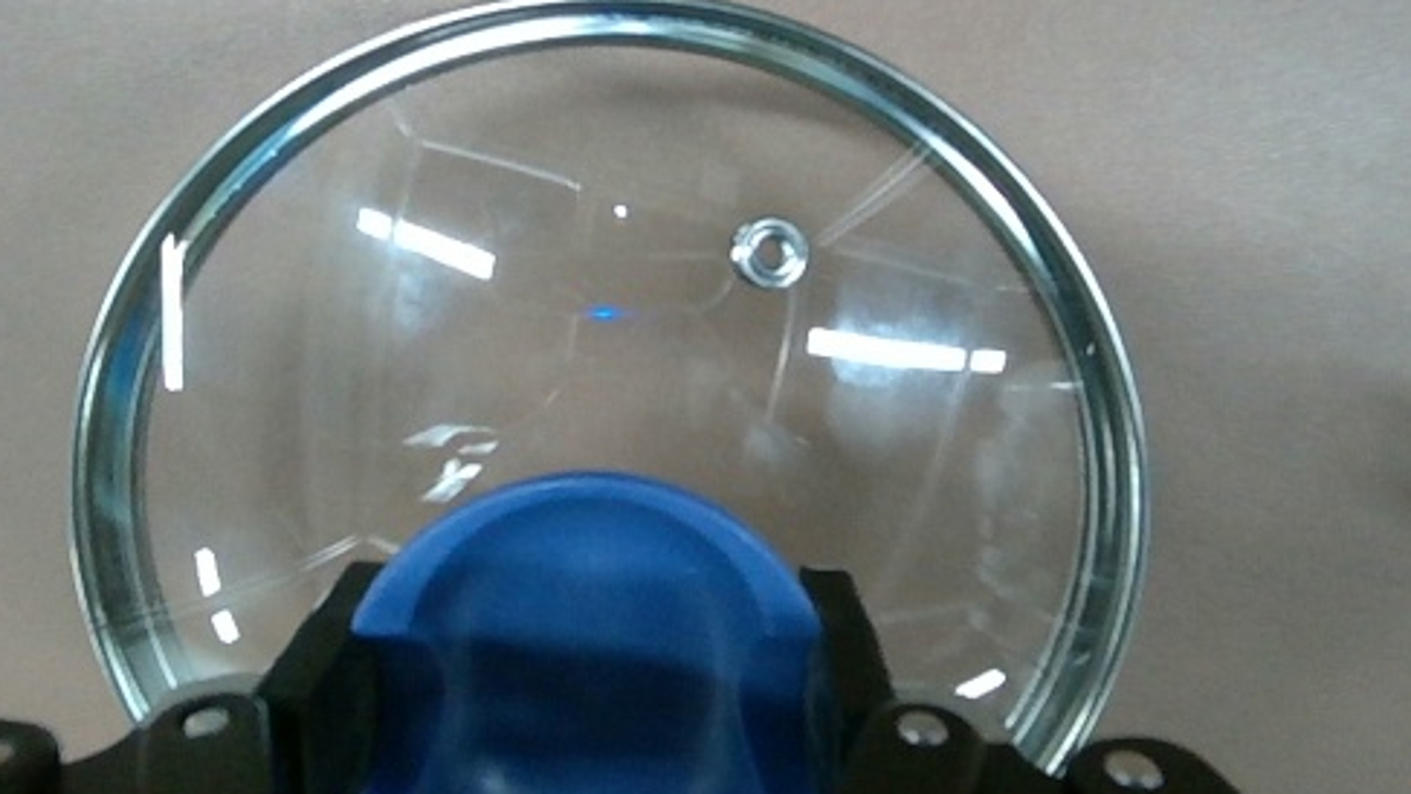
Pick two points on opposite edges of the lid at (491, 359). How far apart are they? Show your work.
True size ≈ 16.3 cm
Edges: (93, 337), (1134, 396)
Size in pixels = √((1134 - 93)² + (396 - 337)²) = 1043 px
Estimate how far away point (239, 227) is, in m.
0.20
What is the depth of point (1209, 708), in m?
0.25
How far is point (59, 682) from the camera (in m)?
0.25
